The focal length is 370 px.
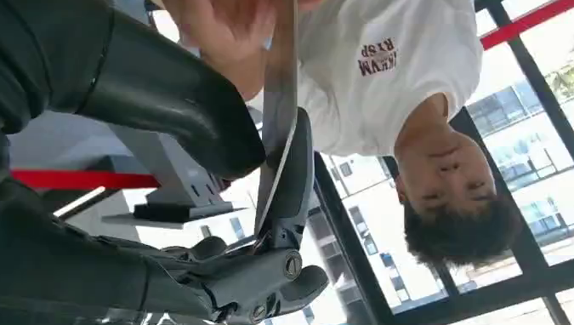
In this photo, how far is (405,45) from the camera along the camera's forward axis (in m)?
0.715

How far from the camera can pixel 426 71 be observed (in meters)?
0.725

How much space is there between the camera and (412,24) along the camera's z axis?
0.715m

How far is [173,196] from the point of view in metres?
1.194

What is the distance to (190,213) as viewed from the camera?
3.794ft

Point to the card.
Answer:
(279,97)

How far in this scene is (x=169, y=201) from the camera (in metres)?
1.202
